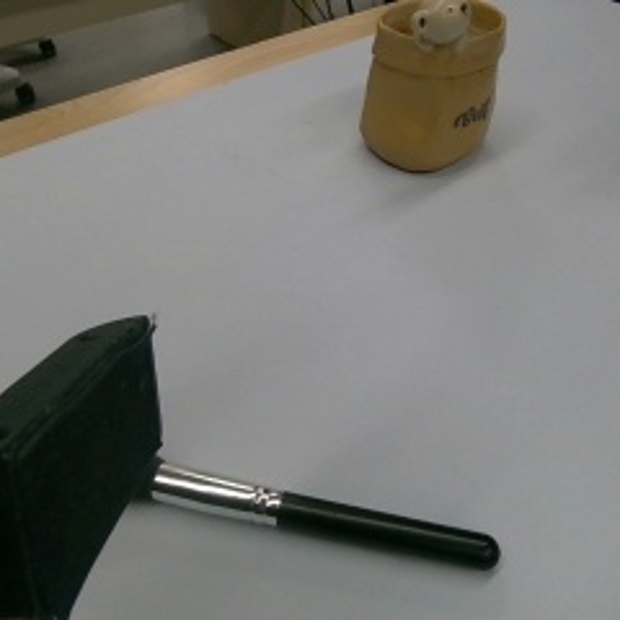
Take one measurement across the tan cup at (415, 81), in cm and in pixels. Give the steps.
Real size: about 7.3 cm
Endpoints: (371, 74), (493, 94)
Apparent size = sqrt((493 - 371)^2 + (94 - 74)^2) = 124 px
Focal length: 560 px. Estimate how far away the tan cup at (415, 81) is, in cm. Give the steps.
Distance from the camera = focal length * real size / apparent size = 560 * 7.3 / 124 = 33.0 cm
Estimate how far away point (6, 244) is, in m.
0.299
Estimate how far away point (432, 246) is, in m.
0.297
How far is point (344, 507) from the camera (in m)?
0.190
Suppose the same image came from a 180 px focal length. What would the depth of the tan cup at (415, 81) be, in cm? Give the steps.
Distance from the camera = focal length * real size / apparent size = 180 * 7.3 / 124 = 10.6 cm
